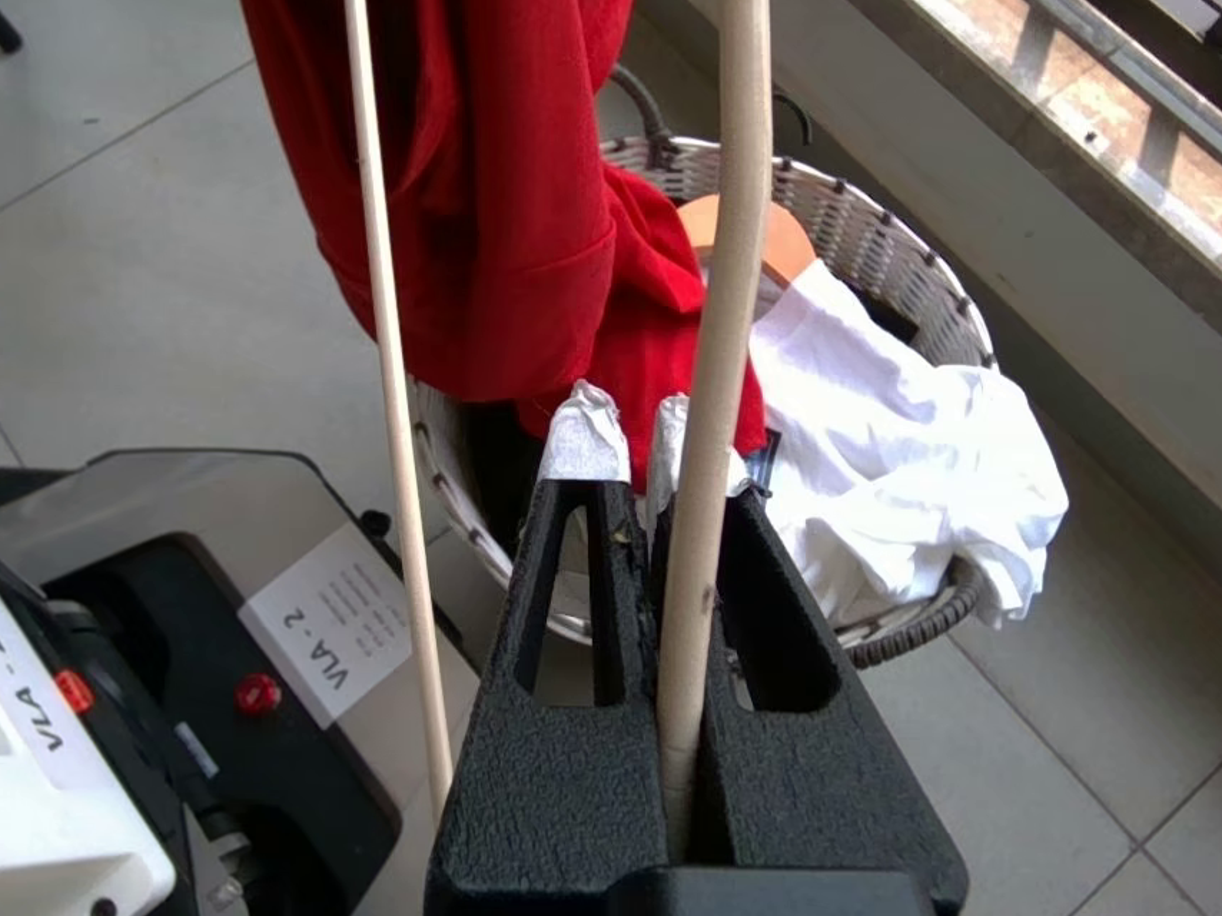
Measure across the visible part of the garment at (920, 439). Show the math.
Actual span ≈ 14.9 cm
Edges: (776, 454), (1038, 428)
Span in the image = √((1038 − 776)² + (454 − 428)²) = 263 px
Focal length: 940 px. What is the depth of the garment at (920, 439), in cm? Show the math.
Distance from the camera = focal length × actual span / span in the image = 940 × 14.9 / 263 = 53.3 cm
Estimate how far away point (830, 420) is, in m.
0.55
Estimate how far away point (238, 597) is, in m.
0.62
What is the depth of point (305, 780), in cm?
58.2
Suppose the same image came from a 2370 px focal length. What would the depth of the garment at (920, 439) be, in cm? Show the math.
Distance from the camera = focal length × actual span / span in the image = 2370 × 14.9 / 263 = 134.3 cm
